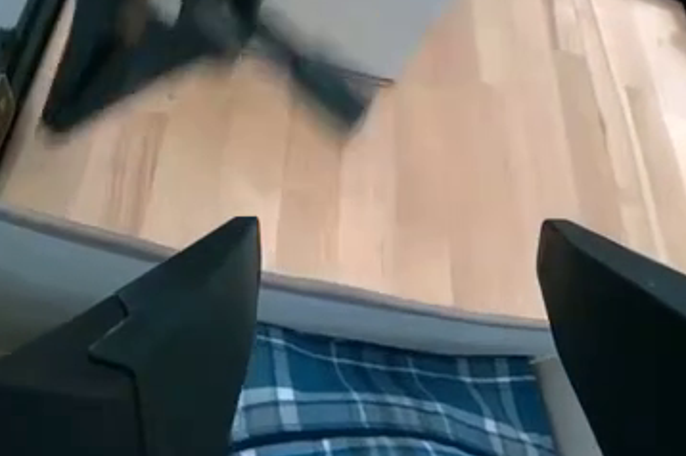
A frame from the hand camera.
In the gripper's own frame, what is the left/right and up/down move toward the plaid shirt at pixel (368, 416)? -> 0.001 metres to the left and 0.228 metres down
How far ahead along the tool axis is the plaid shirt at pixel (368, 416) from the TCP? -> 0.198 metres
